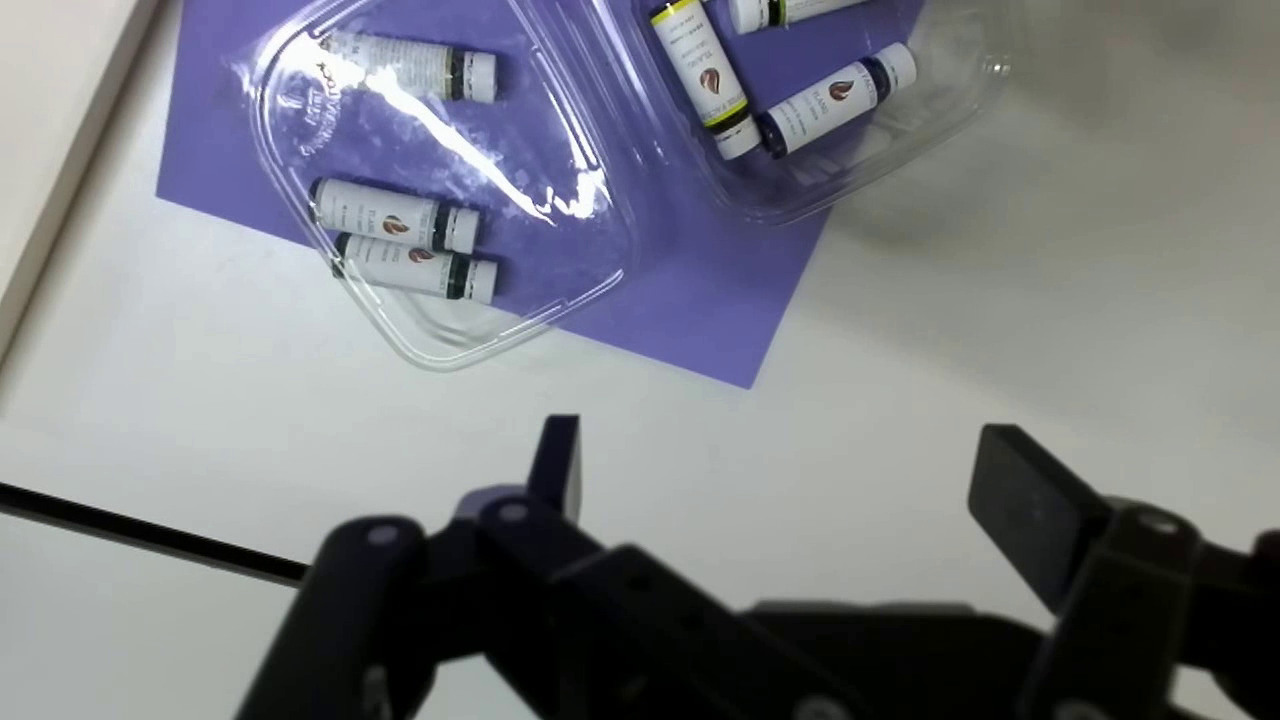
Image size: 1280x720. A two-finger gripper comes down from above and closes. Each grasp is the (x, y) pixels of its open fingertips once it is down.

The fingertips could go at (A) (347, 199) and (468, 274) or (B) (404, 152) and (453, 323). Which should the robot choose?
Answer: B

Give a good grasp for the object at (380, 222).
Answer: [[401, 301], [418, 171]]

